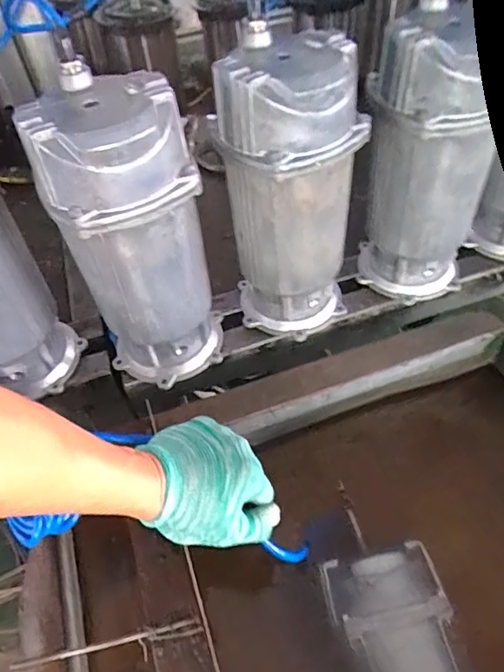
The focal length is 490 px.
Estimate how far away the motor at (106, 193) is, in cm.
48.3
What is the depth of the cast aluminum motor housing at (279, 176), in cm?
51.3
